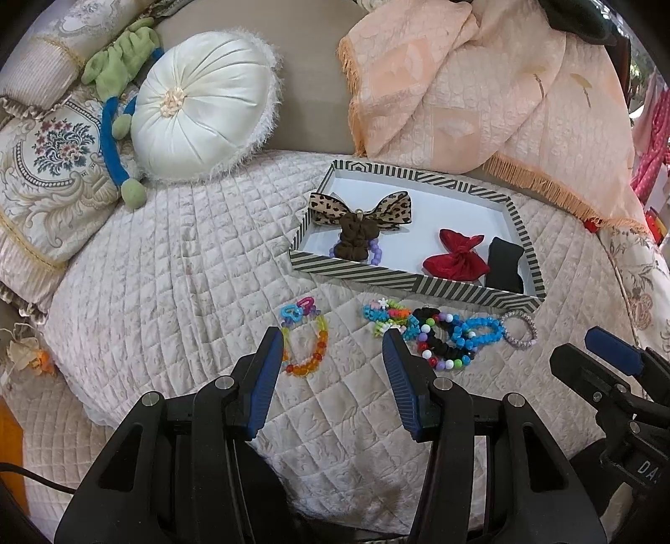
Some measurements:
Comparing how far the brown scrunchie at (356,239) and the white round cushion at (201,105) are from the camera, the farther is the white round cushion.
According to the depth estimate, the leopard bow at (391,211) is 0.348 m from the camera.
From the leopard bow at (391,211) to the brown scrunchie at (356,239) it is 0.074 m.
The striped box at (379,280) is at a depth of 0.292 m.
